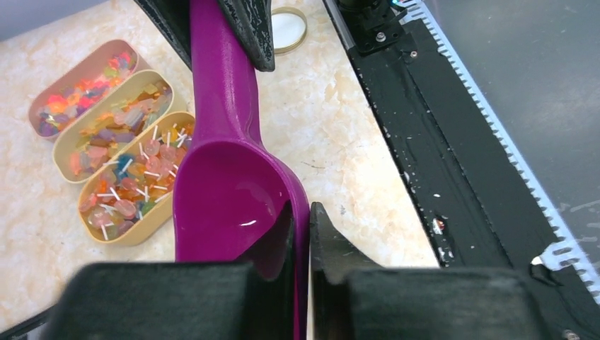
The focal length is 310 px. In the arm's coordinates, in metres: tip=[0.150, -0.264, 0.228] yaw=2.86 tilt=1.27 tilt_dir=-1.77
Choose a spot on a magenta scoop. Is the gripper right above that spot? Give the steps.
Magenta scoop: pixel (236, 184)
Where the gripper would land: (304, 209)
Error right in the image ≈ -0.028 m
Error up in the image ≈ 0.009 m
Image right, in the arm's axes = (cos(yaw), sin(yaw)) = (cos(2.86), sin(2.86)) = (-0.961, 0.278)
Image up, in the arm's axes = (-sin(yaw), cos(yaw)) = (-0.278, -0.961)
Move = error right × image right + error up × image up = -0.028 × (-0.961, 0.278) + 0.009 × (-0.278, -0.961) = (0.024, -0.016) m
Target = tip + move = (0.150, -0.264) + (0.024, -0.016) = (0.174, -0.280) m
Distance to move = √(0.024² + (-0.016)²) = 0.029 m
Lined up (within 0.02 m)? 0.029 ≥ 0.02, so no
